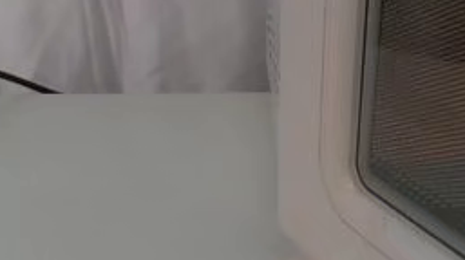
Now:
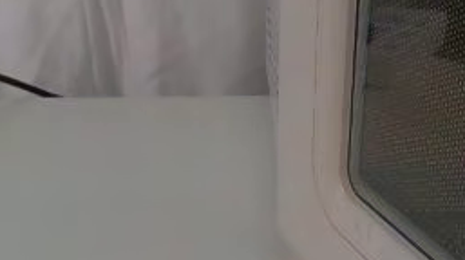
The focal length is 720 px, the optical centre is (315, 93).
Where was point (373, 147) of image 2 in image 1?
[377, 141]
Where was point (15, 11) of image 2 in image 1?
[15, 8]
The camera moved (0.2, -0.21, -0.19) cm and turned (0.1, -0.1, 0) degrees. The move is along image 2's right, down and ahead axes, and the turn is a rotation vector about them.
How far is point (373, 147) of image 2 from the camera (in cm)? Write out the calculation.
Match in image 1: (377, 141)
Lens distortion: small
Without the rotation = (377, 141) rotated by (-0.1, 0.1, 0) degrees = (378, 142)
Parallax in x = 378 - 373 = 5 px, too small to triangulate
Estimated depth ≈ 30.9 cm
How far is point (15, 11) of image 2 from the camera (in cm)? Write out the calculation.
Match in image 1: (15, 8)
Lens distortion: small
Without the rotation = (15, 8) rotated by (-0.1, 0.1, 0) degrees = (17, 9)
Parallax in x = 17 - 15 = 2 px, too small to triangulate
Estimated depth ≈ 64.1 cm
